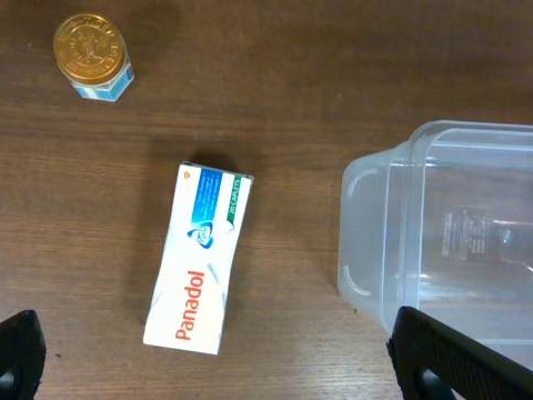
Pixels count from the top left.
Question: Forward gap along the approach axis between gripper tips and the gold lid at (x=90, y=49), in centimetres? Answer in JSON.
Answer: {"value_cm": 15.2}

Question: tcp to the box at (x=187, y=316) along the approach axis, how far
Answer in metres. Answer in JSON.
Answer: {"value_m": 0.107}

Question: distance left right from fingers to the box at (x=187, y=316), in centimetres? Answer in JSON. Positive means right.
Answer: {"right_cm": -2.2}

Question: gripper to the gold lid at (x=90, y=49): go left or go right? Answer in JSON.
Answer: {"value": "left"}

